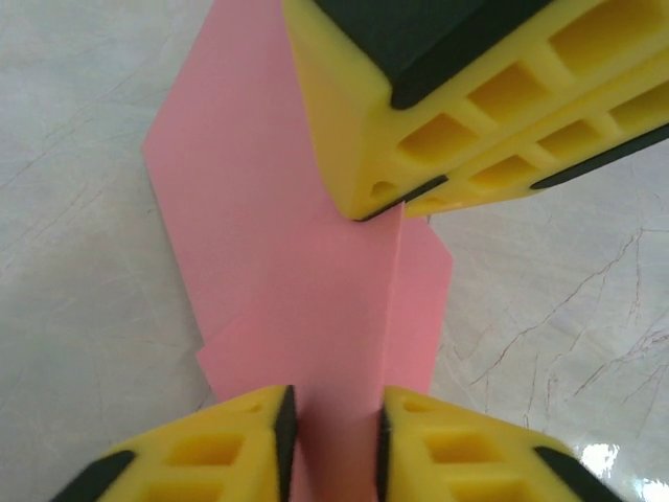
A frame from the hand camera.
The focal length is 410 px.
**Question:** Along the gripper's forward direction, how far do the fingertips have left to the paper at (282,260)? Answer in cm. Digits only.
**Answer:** 3

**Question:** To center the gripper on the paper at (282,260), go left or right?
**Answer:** left

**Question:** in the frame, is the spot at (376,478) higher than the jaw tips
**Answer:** no

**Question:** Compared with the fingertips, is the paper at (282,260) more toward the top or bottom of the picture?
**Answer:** top

